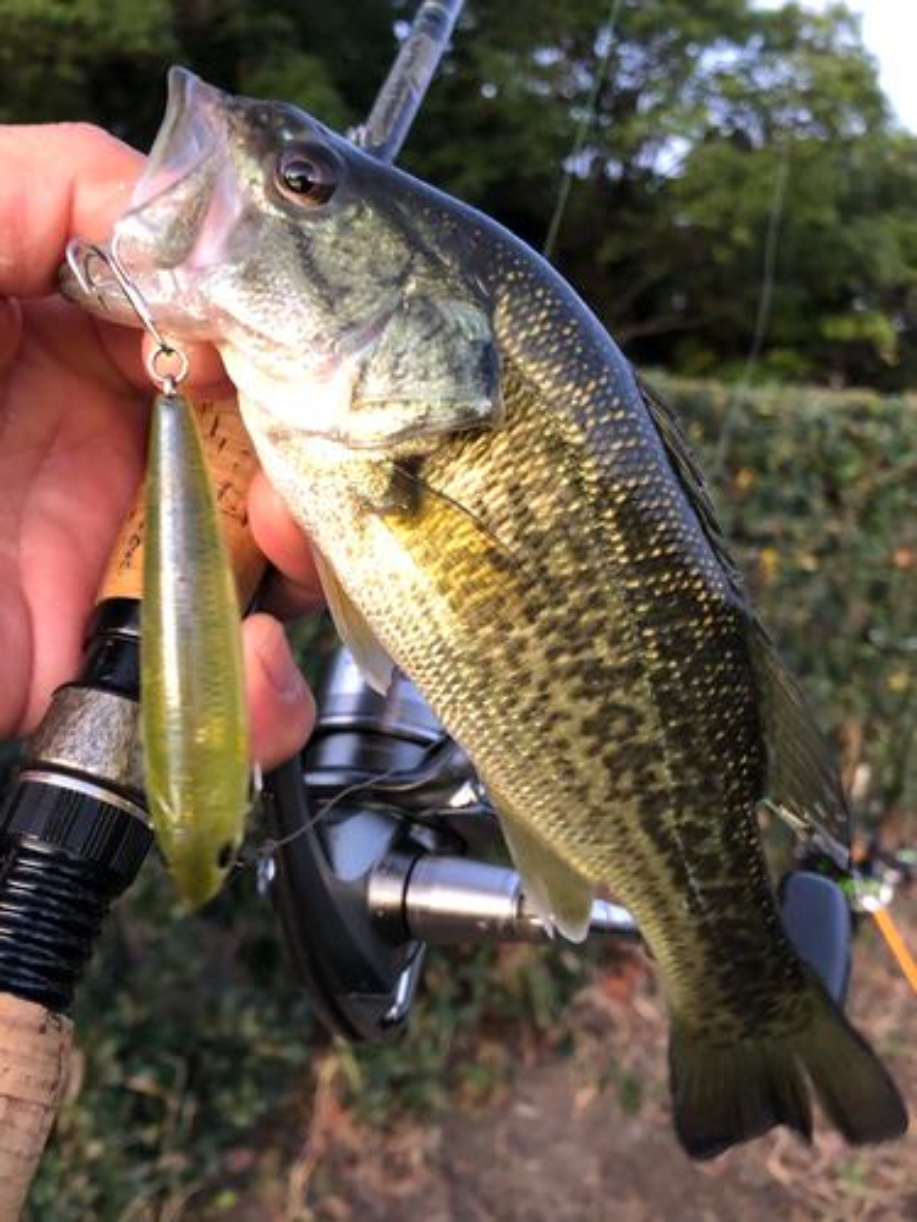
What is the direct line distance between point column 74, row 883 and the pencil bait lure located at column 187, row 636?
A: 0.12 metres B: 0.08 metres C: 0.04 metres D: 0.05 metres
B

camera to the pencil bait lure located at column 187, row 636 longer than camera to point column 495, row 573?
A: Yes B: No
B

How far from the camera would you say point column 121, row 641 is?
A: 0.50 metres B: 0.23 metres C: 2.36 metres D: 1.09 metres
B

I need to know if point column 74, row 883 is closer than 0.42 metres to the camera.
A: No B: Yes
B

How far is it from point column 111, row 751 over to point column 495, row 573?
A: 0.09 metres B: 0.18 metres C: 0.04 metres
A

Estimate how far from the lens point column 111, row 751 is.
A: 0.73 metres B: 0.33 metres C: 0.22 metres D: 0.49 metres
C

